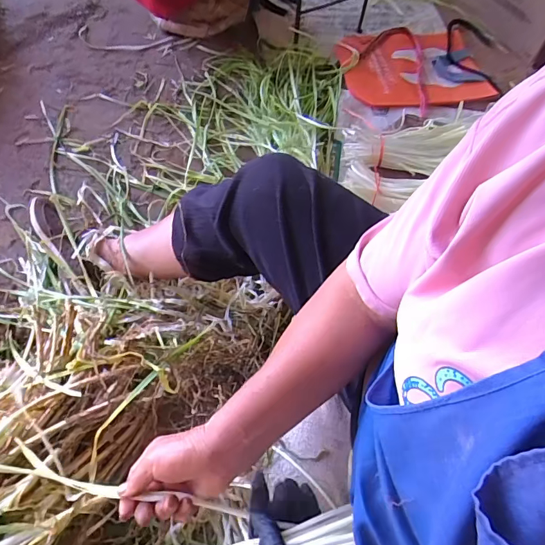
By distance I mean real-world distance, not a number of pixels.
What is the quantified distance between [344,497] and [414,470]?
266mm

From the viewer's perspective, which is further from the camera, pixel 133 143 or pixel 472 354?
pixel 133 143

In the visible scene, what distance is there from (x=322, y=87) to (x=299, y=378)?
929mm

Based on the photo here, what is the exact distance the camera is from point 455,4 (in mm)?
1382

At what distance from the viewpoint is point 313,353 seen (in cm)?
41.9

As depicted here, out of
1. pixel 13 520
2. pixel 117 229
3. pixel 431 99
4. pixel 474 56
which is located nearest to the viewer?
pixel 13 520

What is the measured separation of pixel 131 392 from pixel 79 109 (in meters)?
0.816

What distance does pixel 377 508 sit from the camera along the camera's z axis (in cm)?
37.3

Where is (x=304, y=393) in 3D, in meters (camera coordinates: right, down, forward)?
(0.032, 0.120, 0.422)

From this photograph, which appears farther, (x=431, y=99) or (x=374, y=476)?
(x=431, y=99)

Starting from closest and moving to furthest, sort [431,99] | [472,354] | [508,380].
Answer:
[508,380] → [472,354] → [431,99]

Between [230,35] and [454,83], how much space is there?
64.2cm

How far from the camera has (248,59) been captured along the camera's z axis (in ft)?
3.797

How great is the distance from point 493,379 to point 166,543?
48.3 centimetres

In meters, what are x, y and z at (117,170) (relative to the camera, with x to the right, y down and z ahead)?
(-0.349, -0.230, 0.955)

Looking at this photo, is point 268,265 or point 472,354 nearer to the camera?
point 472,354

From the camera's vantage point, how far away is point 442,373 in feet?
0.847

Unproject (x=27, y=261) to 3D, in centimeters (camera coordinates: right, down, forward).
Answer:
(-48.5, -2.1, 83.9)

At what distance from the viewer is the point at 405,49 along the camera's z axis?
4.029 feet

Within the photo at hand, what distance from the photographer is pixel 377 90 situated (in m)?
1.136

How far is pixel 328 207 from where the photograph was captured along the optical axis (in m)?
0.543

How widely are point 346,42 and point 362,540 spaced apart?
1248 mm

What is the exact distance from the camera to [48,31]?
117.8 cm
